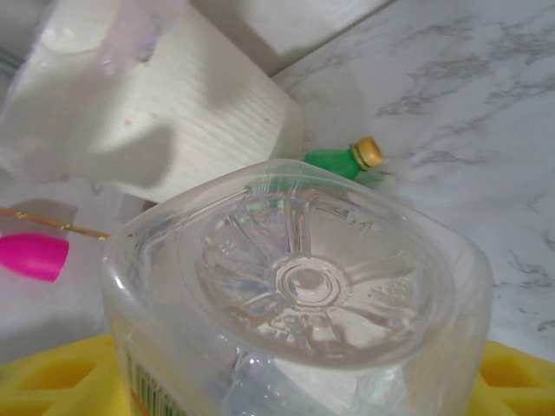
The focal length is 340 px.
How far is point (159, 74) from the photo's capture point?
1.038 ft

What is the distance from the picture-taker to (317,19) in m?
0.491

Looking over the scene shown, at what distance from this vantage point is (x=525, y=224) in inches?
9.84

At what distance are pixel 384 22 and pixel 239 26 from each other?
215mm

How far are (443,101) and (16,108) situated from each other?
38.4cm

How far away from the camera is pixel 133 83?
11.97 inches

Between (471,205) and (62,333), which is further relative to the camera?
(62,333)

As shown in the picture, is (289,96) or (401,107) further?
(289,96)

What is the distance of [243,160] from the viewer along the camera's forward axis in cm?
40.7

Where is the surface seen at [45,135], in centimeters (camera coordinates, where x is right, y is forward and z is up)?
(-20.7, 30.2, 6.7)

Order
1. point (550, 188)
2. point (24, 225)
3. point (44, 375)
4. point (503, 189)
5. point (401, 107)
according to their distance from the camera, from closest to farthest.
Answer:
point (44, 375), point (550, 188), point (503, 189), point (401, 107), point (24, 225)

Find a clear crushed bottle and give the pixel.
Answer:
(304, 286)

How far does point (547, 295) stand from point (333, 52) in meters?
0.403

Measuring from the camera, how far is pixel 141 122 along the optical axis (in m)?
0.325

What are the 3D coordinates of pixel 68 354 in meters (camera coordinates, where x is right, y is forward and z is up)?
(-0.044, 0.070, -0.030)

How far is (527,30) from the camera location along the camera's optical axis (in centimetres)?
29.9

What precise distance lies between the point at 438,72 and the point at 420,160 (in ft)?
0.331

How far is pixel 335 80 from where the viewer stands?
1.534 ft
